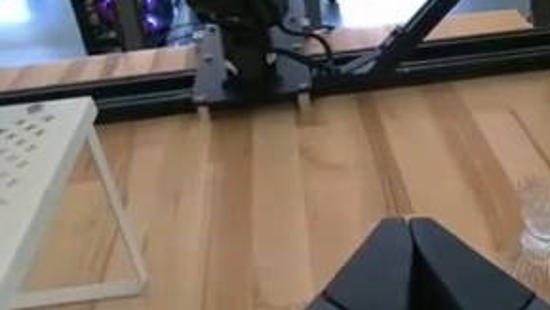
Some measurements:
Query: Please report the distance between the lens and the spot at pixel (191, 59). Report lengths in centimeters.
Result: Maybe 81.9 cm.
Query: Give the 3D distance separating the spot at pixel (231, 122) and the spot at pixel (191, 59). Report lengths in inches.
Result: About 7.1 in.
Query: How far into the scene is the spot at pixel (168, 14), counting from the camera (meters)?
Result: The spot at pixel (168, 14) sits about 2.497 m away.
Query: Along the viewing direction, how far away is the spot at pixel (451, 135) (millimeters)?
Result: It's about 592 mm away.
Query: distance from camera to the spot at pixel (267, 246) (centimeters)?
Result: I'd say 49.8 cm.
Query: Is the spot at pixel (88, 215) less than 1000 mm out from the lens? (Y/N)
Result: Y
